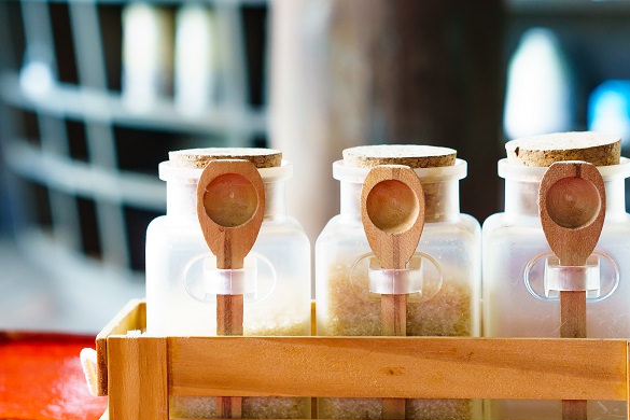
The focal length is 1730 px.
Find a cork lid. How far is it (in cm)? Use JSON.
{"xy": [225, 154], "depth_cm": 69.3}
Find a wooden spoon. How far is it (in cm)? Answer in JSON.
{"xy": [229, 235], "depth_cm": 67.3}
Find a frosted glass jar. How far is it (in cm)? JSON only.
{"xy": [435, 268], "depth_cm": 68.4}
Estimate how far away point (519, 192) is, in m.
0.69
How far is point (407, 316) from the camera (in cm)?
68.6
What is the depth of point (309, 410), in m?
0.69
